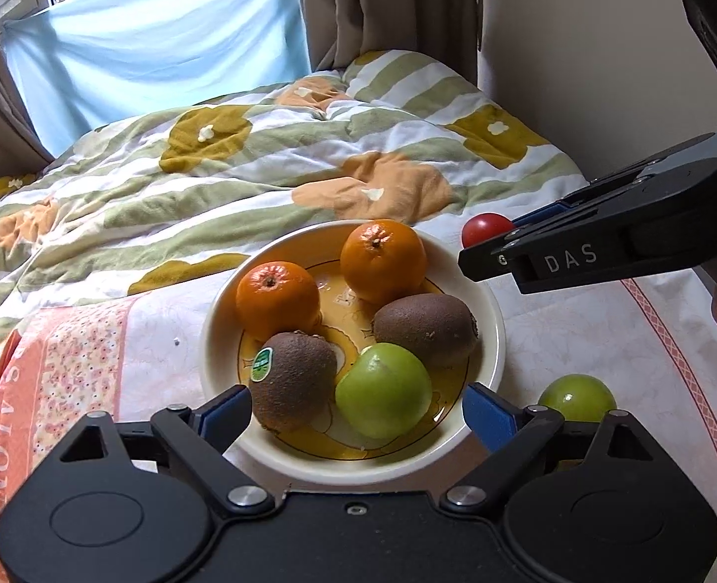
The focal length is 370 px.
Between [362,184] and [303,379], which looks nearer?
[303,379]

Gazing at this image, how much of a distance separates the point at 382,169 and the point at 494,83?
0.797m

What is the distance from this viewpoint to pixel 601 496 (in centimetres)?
5.1

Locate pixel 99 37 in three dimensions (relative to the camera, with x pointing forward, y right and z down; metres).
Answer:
(0.863, -0.948, -0.950)

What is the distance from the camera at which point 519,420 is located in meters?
0.098

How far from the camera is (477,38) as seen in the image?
1.060 m

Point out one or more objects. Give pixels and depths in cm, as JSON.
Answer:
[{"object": "green apple", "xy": [384, 390], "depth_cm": 18.6}, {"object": "bowl", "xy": [491, 318], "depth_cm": 23.3}, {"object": "bed", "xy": [586, 328], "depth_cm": 25.8}]

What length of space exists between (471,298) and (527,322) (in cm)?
5.7

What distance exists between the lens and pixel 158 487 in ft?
0.185

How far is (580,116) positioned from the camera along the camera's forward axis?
799mm

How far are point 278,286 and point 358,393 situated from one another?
9.0 cm

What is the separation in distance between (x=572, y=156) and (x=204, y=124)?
100.3 cm

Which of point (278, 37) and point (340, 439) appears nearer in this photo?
point (340, 439)

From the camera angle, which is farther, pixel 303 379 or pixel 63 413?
pixel 63 413

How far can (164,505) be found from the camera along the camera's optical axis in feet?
0.171

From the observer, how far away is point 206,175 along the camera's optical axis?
0.738 metres

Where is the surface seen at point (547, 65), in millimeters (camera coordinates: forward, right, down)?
(832, 551, -667)

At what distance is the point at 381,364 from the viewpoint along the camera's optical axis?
0.635 feet
